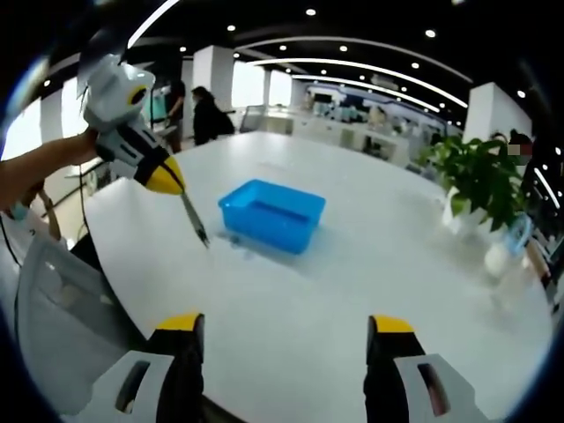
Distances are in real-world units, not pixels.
distance the spot at (174, 330) to the spot at (367, 303): 25.3 centimetres.
depth at the spot at (345, 299): 24.9 centimetres.
depth at the spot at (174, 330): 9.6 centimetres.
measured depth of the spot at (245, 350): 18.0 centimetres.
depth to the spot at (367, 303): 24.2 centimetres.
the spot at (126, 188) depth from viewpoint: 47.5 centimetres.
